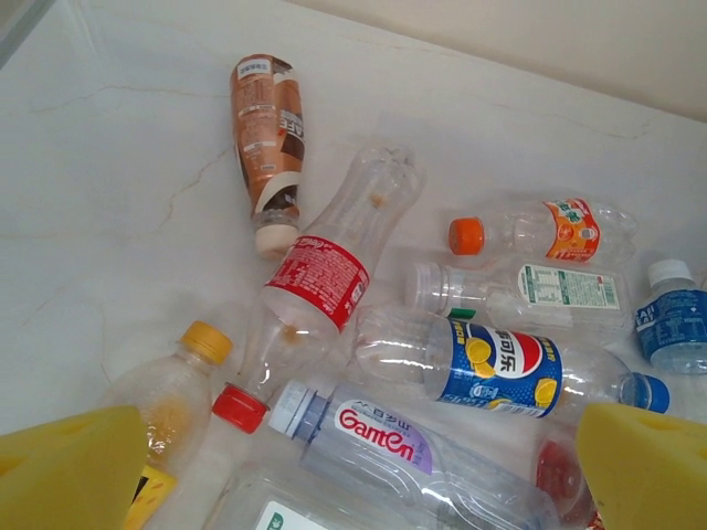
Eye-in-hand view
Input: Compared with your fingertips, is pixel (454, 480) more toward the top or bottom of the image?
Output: bottom
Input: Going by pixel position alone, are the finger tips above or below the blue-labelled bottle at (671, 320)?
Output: below
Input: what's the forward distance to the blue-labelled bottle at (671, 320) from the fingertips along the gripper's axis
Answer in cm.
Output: 21.4 centimetres
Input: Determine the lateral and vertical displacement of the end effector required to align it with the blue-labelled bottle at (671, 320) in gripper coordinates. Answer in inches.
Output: 9.5 inches right, then 4.4 inches down
